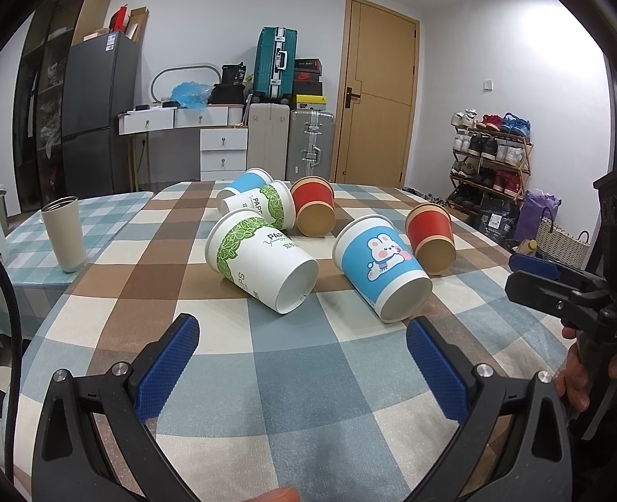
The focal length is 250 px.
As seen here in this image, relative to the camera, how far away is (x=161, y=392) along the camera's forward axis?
6.9 cm

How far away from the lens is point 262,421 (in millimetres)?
119

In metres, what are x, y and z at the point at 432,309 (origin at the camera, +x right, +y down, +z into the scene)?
(0.126, 0.060, 0.225)

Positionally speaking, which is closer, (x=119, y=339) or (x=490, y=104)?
(x=119, y=339)

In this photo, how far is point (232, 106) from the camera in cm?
151.9

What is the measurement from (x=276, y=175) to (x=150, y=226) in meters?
1.600

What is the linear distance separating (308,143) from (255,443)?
6.209ft

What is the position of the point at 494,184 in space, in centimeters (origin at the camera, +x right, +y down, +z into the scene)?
(138.4, -47.9, 141.2)

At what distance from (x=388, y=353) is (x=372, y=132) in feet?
8.751

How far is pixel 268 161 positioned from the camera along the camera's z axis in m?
1.765

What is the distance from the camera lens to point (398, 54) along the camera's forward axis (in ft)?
6.609

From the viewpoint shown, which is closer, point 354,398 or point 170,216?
point 354,398

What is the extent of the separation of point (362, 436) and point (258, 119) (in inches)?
72.92

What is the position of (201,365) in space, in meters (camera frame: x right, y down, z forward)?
(-0.074, 0.080, 0.148)

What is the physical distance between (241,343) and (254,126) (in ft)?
5.766

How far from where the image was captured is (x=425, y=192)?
2528mm

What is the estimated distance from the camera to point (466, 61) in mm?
1543

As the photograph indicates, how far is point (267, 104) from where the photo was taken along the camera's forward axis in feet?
5.085

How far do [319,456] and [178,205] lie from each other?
45.6cm

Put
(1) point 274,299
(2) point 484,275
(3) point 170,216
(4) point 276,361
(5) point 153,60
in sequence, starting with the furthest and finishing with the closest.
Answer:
(5) point 153,60, (3) point 170,216, (2) point 484,275, (1) point 274,299, (4) point 276,361

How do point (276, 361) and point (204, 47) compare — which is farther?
point (204, 47)

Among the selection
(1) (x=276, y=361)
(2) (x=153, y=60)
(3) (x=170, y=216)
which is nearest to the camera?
(1) (x=276, y=361)

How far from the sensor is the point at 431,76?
2055 mm
